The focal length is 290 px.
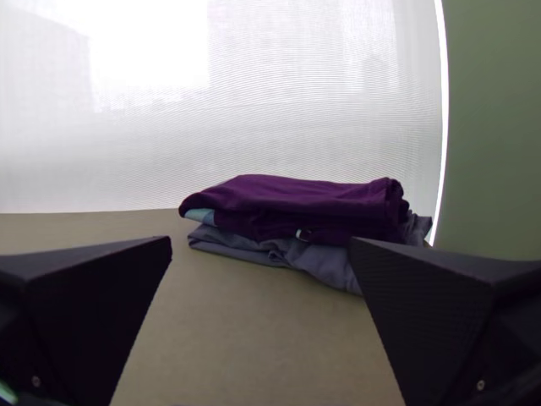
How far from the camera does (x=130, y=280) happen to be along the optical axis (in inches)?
2.98

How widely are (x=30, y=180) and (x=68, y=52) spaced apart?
0.328m

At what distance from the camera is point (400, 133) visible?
2.036 ft

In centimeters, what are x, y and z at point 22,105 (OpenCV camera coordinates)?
(-59.8, -21.5, 47.7)

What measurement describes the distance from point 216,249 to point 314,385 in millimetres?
239

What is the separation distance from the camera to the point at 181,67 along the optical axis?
0.514 metres

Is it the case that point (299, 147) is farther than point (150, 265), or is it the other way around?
point (299, 147)

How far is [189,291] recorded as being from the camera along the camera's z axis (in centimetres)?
31.5

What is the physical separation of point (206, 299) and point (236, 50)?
1.513 feet

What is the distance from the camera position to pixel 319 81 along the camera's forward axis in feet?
1.834

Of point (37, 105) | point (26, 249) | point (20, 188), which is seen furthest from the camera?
point (20, 188)

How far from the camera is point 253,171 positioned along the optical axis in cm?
60.4

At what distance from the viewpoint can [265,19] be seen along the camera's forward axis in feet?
1.640

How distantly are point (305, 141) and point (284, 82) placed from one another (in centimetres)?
13.1

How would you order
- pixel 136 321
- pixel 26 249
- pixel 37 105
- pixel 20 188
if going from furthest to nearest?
pixel 20 188 → pixel 37 105 → pixel 26 249 → pixel 136 321

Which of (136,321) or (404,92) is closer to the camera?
(136,321)

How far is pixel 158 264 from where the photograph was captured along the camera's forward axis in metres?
0.095

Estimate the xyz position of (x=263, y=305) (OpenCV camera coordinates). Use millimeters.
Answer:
(-7, 108, 291)

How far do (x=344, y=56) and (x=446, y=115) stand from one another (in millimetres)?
321

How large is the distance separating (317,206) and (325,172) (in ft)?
1.046

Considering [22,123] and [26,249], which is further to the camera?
[22,123]

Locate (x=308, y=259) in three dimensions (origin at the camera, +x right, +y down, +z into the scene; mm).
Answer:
(43, 64, 323)

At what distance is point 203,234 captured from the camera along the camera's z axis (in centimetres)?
41.1
